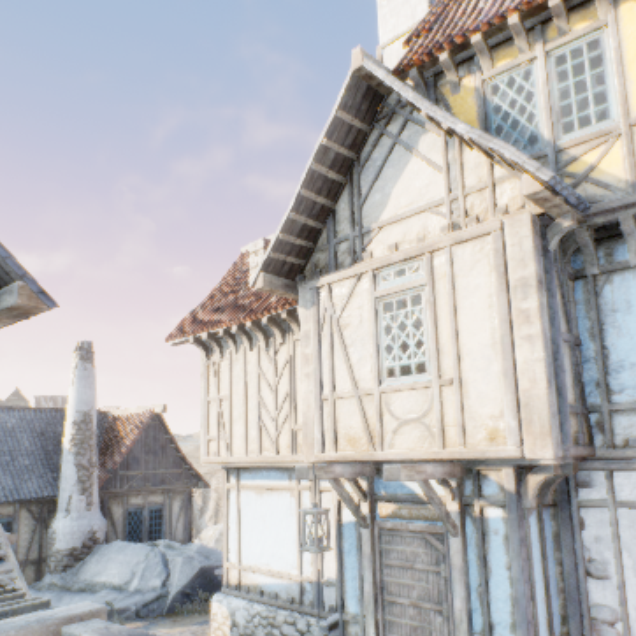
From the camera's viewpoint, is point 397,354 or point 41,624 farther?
point 397,354

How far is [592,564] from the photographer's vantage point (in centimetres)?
698

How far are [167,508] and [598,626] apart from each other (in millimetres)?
16543

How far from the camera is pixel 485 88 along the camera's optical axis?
8.53 meters

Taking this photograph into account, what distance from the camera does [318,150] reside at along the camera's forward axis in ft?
29.9

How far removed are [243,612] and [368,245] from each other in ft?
27.3

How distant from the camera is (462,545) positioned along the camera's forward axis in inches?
279

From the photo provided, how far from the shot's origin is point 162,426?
20.5 metres

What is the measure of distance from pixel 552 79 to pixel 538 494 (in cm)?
549

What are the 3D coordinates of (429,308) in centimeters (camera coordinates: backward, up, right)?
(-789, 10, 154)

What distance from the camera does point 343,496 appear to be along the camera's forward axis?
7.84m

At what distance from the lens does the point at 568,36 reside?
788cm

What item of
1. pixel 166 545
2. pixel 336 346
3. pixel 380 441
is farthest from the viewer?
pixel 166 545

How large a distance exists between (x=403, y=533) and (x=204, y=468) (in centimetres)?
6145

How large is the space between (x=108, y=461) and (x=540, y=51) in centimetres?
1724

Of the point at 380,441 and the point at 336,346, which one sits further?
the point at 336,346

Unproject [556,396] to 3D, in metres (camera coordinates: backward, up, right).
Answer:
(-6.80, -0.97, 2.85)

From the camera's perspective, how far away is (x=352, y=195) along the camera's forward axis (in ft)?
31.4

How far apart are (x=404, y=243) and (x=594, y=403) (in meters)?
3.45

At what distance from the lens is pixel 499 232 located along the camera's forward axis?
290 inches

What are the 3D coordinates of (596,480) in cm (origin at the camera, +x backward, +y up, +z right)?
(-716, -211, 356)

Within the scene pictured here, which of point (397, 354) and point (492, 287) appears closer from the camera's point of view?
point (492, 287)

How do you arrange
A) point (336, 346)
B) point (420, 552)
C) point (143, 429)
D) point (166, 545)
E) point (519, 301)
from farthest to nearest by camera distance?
point (143, 429), point (166, 545), point (336, 346), point (420, 552), point (519, 301)
